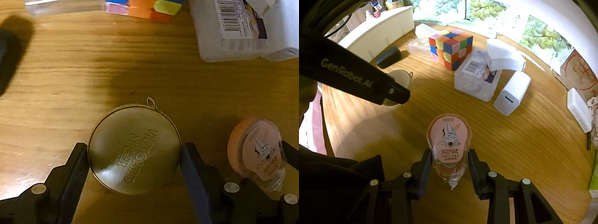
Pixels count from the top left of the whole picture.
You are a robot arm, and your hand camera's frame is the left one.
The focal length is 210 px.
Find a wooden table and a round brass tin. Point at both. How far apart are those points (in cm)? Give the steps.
Wooden table: at (99, 77), depth ≈ 15.7 cm
Round brass tin: at (134, 150), depth ≈ 10.8 cm
Gap across the image ≈ 5.0 cm
Depth gap = 15.7 - 10.8 = 4.9 cm
Straight-line distance = sqrt(gap across the image^2 + depth gap^2) = sqrt(5.0^2 + 4.9^2) = 7.0 cm
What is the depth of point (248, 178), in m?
0.129
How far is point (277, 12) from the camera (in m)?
0.134
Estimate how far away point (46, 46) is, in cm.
15.4
